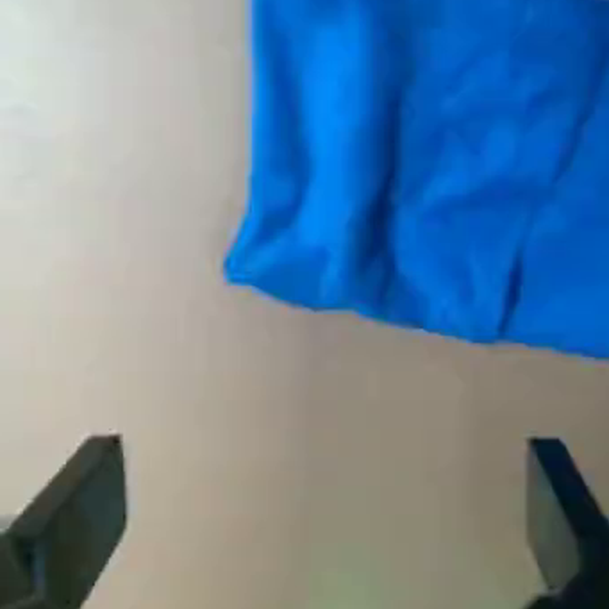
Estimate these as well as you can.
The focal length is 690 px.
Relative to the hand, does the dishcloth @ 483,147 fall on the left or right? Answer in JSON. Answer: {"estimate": "right"}
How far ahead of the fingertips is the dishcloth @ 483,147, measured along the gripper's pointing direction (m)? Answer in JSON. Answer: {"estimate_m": 0.111}
